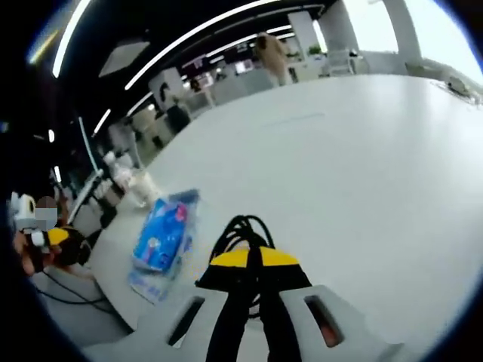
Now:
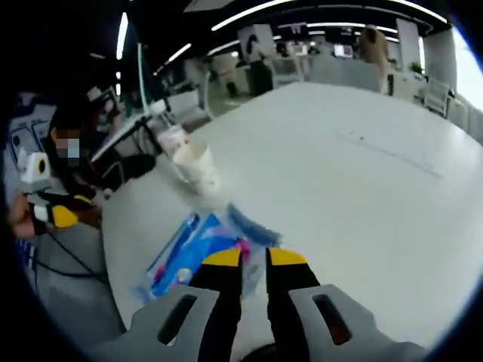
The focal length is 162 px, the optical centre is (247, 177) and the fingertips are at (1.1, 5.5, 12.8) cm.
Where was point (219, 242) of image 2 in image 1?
[168, 215]
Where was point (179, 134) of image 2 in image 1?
[127, 171]
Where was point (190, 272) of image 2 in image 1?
[158, 240]
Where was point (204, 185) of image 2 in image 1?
[152, 196]
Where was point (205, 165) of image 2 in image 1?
[149, 183]
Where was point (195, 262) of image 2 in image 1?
[156, 232]
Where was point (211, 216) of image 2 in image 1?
[158, 201]
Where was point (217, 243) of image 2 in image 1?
[167, 216]
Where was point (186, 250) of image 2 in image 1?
[149, 227]
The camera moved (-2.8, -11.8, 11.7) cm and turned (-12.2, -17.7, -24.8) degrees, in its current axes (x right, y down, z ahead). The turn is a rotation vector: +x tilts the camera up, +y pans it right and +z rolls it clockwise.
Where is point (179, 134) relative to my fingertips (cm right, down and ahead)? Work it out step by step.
Same point in image 1: (127, 171)
Lens distortion: too large to triangulate
Depth by eye ≈ 26.7 cm
Right of the camera ≈ -12.2 cm
Down from the camera ≈ -7.9 cm
From the fingertips = (right, down, depth) − fingertips = (-12.2, -7.9, 26.7) − (1.1, 5.5, 12.8) = (-13.3, -13.4, 13.9) cm
Between the fingers? no
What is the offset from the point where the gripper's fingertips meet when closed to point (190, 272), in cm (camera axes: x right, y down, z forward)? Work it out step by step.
Same point in image 1: (158, 240)
Lens distortion: too large to triangulate
Depth by eye ≈ 15.5 cm
Right of the camera ≈ -6.6 cm
Down from the camera ≈ 11.0 cm
From the fingertips = (right, down, depth) − fingertips = (-6.6, 11.0, 15.5) − (1.1, 5.5, 12.8) = (-7.7, 5.5, 2.7) cm
Between the fingers? no
